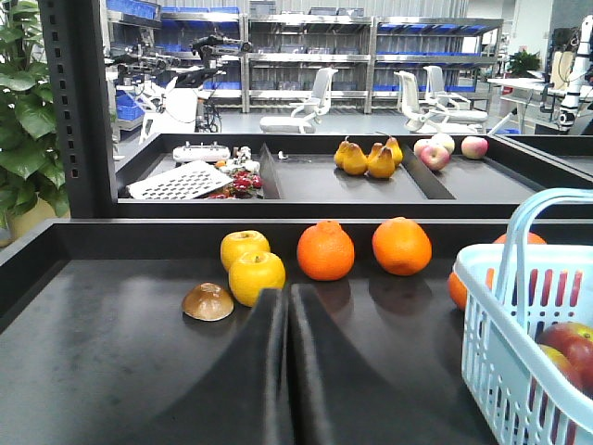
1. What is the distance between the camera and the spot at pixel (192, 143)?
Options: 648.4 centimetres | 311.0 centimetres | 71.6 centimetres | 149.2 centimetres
149.2 centimetres
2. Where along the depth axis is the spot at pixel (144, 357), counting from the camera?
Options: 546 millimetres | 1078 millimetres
546 millimetres
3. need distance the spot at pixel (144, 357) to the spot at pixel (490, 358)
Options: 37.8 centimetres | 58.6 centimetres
37.8 centimetres
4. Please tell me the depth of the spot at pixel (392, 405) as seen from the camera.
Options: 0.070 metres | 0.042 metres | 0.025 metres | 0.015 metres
0.070 metres
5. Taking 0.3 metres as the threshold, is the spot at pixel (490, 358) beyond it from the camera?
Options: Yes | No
Yes
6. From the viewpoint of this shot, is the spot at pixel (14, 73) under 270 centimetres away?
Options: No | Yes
Yes
